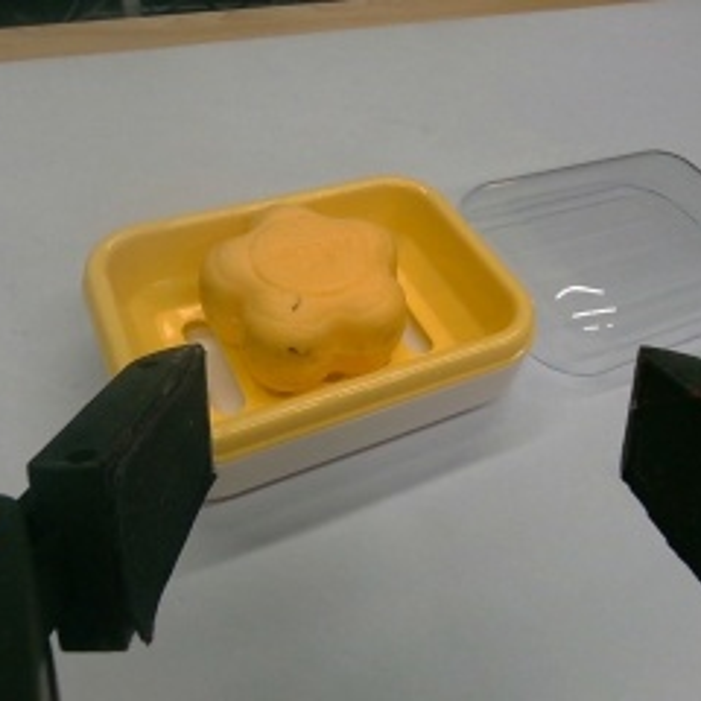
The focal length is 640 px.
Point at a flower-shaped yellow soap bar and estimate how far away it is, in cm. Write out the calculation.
Position in the image: (302, 293)
Endpoints: (207, 313), (394, 281)
Size in the image = √((394 - 207)² + (313 - 281)²) = 190 px
Actual size ≈ 5.7 cm
Distance from the camera = focal length · actual size / size in the image = 640 · 5.7 / 190 = 19.2 cm
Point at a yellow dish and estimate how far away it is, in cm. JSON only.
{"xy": [281, 430], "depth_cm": 16.7}
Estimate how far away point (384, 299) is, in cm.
18.8
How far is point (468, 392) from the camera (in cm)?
19.7
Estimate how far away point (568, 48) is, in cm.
42.6
